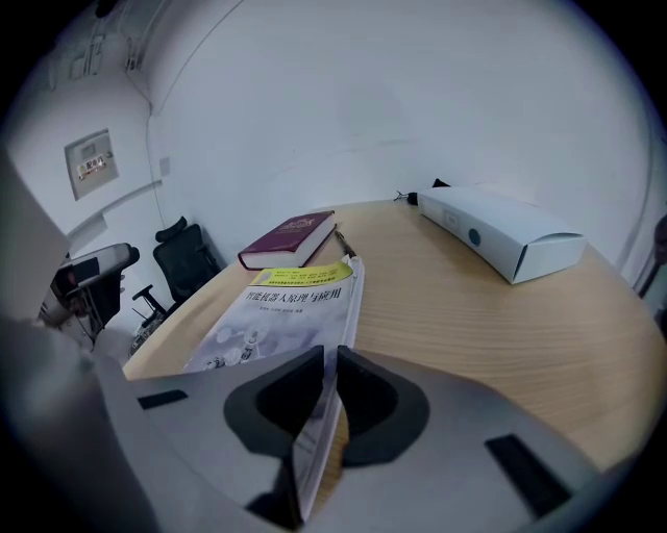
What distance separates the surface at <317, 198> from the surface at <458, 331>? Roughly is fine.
729 millimeters.
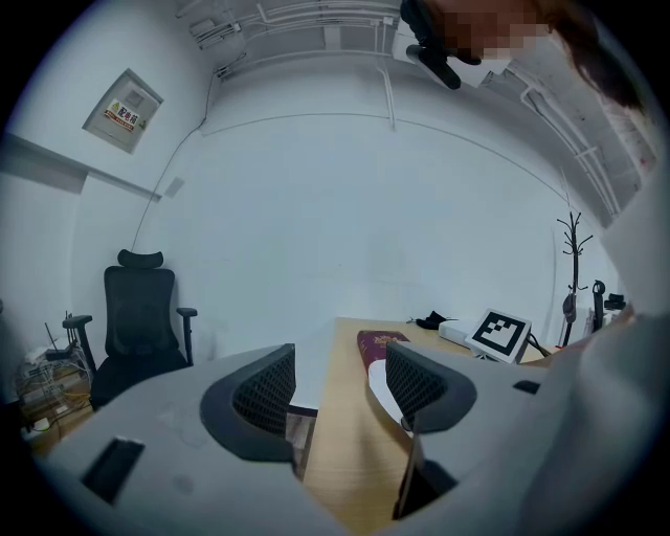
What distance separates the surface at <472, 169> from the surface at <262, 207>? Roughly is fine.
1475 millimeters.
